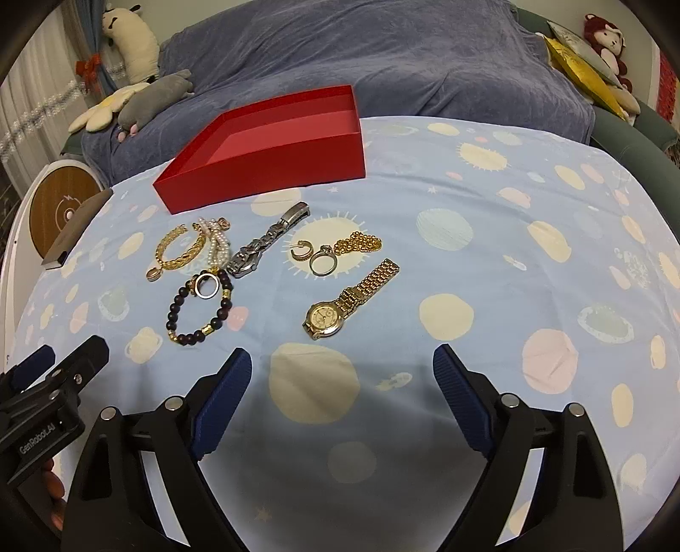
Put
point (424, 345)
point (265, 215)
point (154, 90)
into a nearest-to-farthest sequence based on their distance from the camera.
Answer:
point (424, 345) < point (265, 215) < point (154, 90)

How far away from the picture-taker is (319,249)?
0.201 metres

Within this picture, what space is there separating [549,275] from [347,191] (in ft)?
0.628

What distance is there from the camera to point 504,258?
170 millimetres

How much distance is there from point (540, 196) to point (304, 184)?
0.830 ft

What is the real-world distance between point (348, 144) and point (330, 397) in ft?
0.666

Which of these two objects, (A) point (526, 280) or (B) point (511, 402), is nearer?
(B) point (511, 402)

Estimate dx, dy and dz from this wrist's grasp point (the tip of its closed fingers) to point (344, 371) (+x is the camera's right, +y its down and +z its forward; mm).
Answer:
(1, 17, 9)

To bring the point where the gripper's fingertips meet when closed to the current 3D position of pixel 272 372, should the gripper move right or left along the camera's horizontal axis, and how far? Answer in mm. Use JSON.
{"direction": "left", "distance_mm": 41}

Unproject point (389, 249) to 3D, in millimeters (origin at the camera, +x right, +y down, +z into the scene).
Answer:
(36, -19, 190)

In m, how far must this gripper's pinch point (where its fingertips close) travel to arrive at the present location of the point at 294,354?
0.036

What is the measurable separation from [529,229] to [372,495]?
0.760 feet

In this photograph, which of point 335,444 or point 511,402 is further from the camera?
point 335,444

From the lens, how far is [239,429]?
0.123 meters

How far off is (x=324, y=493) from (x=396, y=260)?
0.510 feet

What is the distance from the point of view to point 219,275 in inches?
7.55

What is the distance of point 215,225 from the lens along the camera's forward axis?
0.717 ft

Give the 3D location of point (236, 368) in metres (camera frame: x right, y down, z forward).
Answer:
(-0.042, 0.038, 0.097)

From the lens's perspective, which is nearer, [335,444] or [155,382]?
[335,444]

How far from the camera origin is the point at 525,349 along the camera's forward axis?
0.419 feet

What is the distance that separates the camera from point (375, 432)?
0.378 feet

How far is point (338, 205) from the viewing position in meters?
0.227

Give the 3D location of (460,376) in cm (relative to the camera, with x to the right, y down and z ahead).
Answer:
(4.5, 3.8, 8.5)

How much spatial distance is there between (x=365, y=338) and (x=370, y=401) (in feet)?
0.125

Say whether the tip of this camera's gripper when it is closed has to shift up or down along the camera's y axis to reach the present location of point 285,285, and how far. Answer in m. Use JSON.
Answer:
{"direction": "up", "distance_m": 0.029}

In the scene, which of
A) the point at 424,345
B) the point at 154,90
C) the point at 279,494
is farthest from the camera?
the point at 154,90

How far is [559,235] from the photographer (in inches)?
6.94
